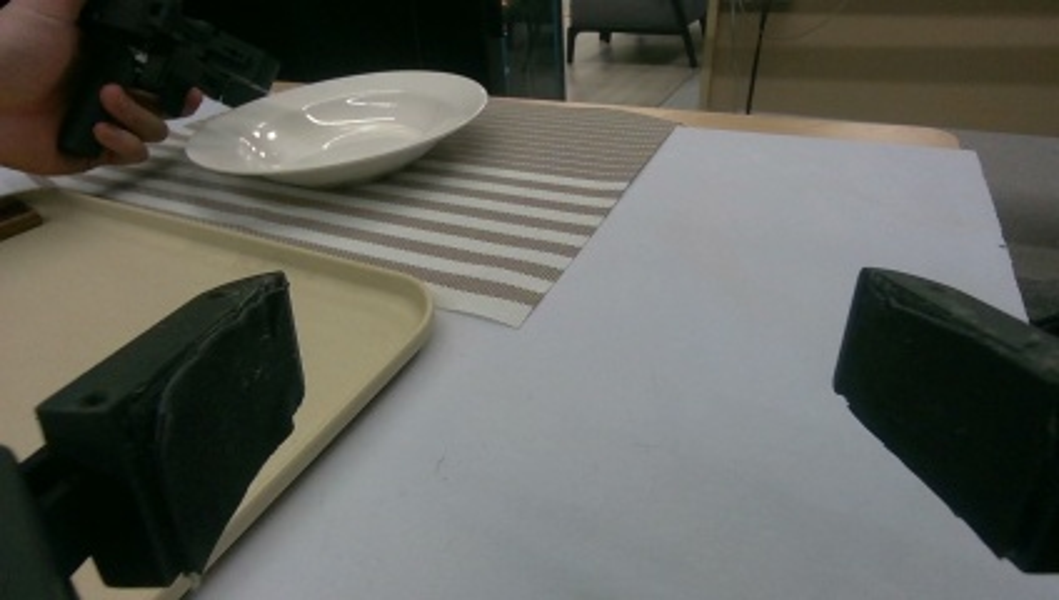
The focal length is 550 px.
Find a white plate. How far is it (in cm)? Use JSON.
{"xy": [333, 131], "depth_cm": 44.8}
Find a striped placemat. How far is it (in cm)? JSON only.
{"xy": [480, 218], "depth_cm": 32.3}
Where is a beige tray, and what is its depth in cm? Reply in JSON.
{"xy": [101, 271], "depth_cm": 30.4}
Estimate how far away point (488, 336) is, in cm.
23.6
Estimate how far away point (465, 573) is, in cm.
15.3
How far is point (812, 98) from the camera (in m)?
1.339
